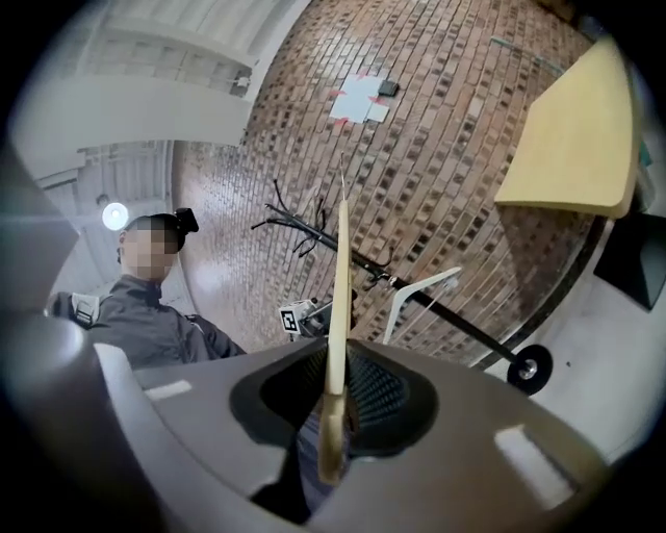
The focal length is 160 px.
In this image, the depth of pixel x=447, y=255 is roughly 0.689 m.
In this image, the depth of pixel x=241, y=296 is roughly 1.813 m.
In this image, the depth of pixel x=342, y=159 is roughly 0.764 m.
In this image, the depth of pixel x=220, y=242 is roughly 1.654 m.
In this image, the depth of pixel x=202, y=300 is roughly 3.085 m.
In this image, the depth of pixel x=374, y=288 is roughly 0.940 m.
